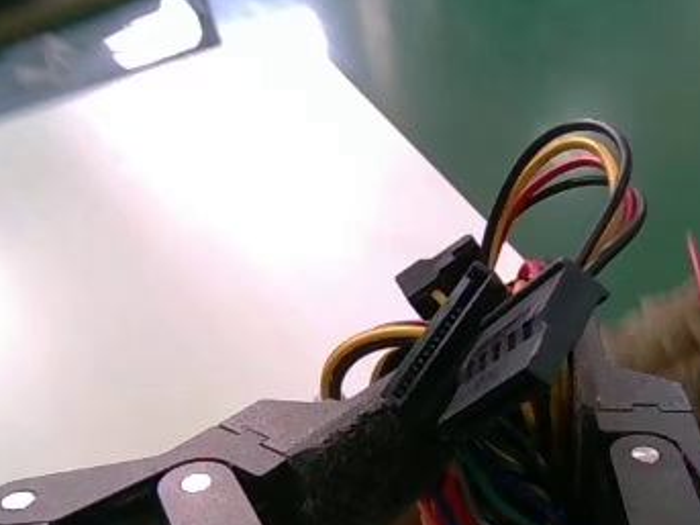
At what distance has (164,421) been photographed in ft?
1.917

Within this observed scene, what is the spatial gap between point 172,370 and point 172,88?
14.28 inches

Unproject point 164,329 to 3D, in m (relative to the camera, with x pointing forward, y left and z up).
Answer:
(0.646, 0.128, -0.049)

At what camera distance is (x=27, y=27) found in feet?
5.087

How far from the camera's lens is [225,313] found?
649mm

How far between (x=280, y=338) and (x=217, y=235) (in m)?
0.129

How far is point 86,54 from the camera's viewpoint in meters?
1.505

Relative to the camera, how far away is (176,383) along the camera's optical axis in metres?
0.608

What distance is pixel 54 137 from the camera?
0.859 metres

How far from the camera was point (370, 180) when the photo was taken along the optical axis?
0.735 metres

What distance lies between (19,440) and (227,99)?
0.385 m

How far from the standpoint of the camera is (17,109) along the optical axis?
1.408 meters

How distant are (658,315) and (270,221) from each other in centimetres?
51.1

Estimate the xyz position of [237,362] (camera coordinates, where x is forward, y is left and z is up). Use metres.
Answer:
(0.611, 0.074, -0.068)

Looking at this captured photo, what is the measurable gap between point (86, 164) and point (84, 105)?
0.102m

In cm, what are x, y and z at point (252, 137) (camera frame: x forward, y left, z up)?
(80.5, 8.3, 10.7)

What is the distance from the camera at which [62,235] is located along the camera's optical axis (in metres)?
0.750
